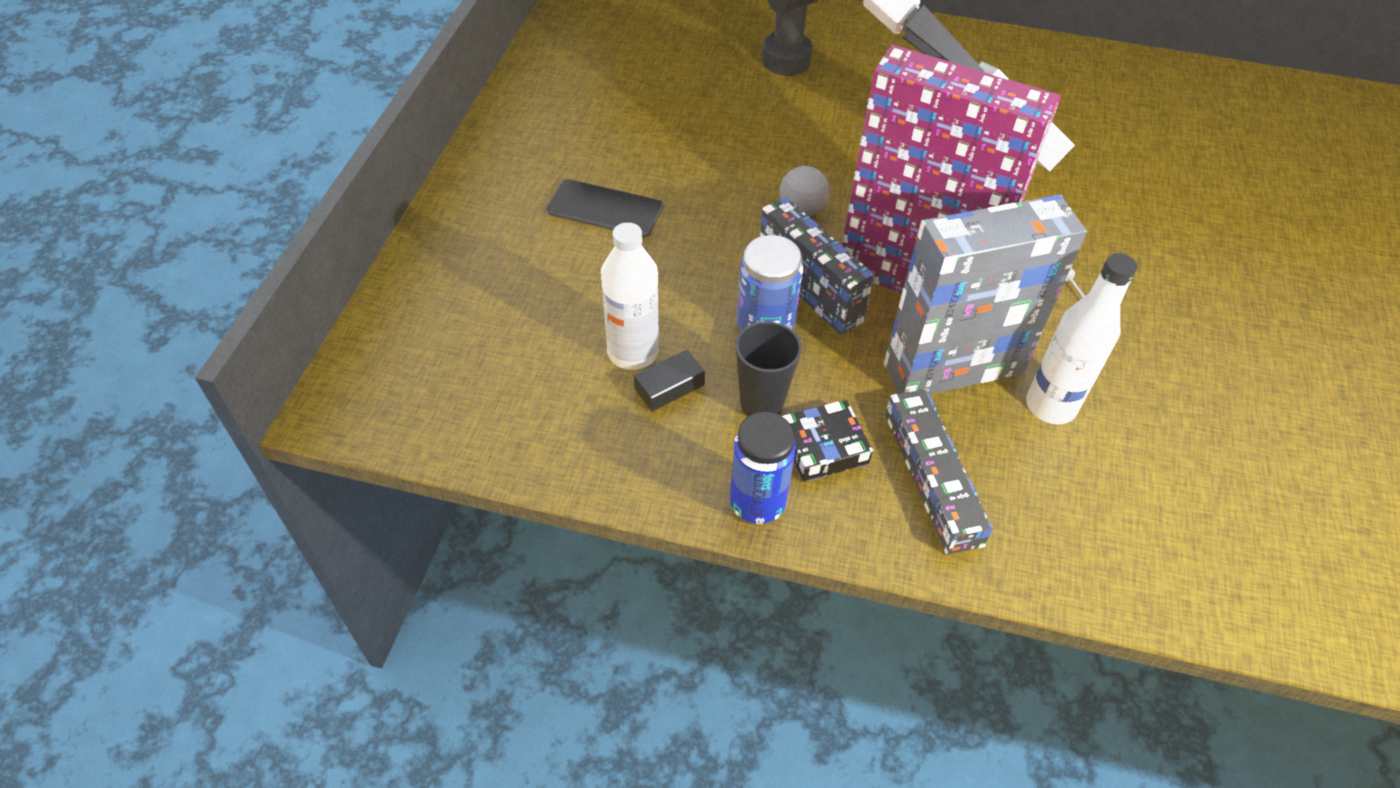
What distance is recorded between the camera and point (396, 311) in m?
1.246

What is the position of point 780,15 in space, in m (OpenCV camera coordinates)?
(0.120, -0.562, 1.496)

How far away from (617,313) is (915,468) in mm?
370

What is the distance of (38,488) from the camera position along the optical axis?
179.6 centimetres

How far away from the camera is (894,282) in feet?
4.177

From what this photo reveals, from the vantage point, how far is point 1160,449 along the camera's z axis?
1.145 metres

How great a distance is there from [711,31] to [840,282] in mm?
650

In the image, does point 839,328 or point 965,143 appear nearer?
point 965,143

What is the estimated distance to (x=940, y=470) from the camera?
1.074 metres

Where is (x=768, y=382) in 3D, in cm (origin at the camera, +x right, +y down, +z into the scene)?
(7.4, -1.2, 108.5)

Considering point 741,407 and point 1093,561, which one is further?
point 741,407

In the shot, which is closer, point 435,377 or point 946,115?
point 946,115

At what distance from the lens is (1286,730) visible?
5.185 feet

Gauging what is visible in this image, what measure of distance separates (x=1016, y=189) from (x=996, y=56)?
2.007 feet

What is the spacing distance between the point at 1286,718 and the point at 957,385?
2.982 feet

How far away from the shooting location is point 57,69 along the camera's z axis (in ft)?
8.308

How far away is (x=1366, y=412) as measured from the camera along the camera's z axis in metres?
1.184

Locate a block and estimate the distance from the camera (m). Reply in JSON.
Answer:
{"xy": [669, 380], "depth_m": 1.154}
